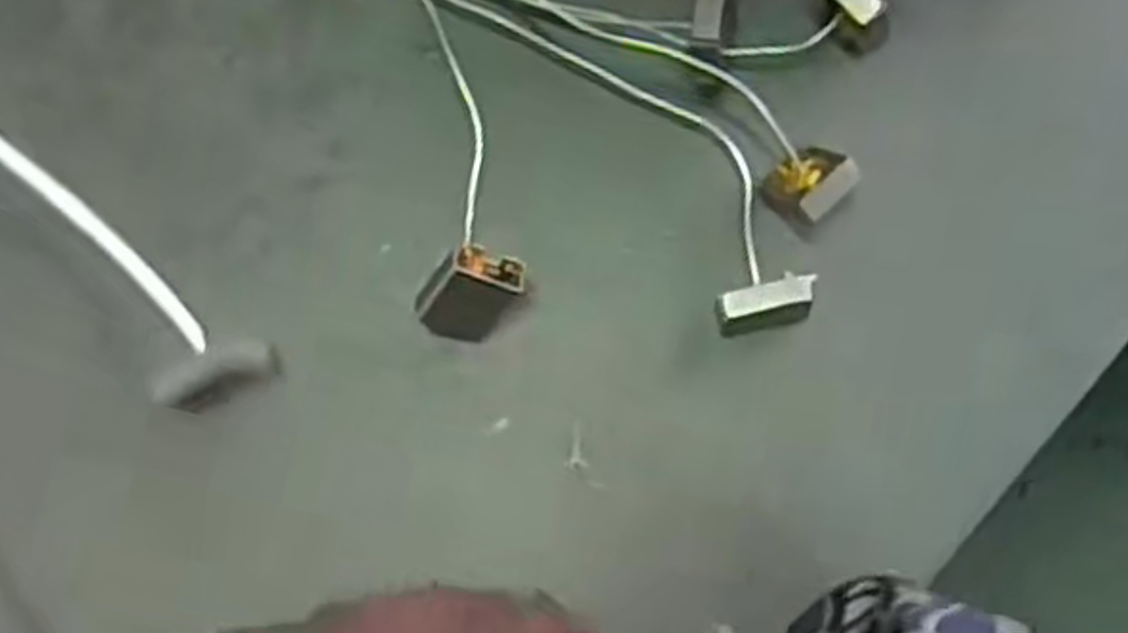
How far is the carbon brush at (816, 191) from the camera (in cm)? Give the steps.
Edges: (782, 216), (845, 154)
True span across the line of sight ≈ 3.2 cm
Apparent span = √((845 − 782)² + (216 − 154)²) = 88 px
Focal length ≈ 1280 px
Depth = focal length × true span ÷ apparent span = 1280 × 3.2 ÷ 88 = 46.5 cm
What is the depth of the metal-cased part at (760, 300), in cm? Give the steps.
Edges: (716, 312), (815, 291)
True span across the line of sight ≈ 3.7 cm
Apparent span = √((815 − 716)² + (312 − 291)²) = 101 px
Depth = focal length × true span ÷ apparent span = 1280 × 3.7 ÷ 101 = 46.9 cm
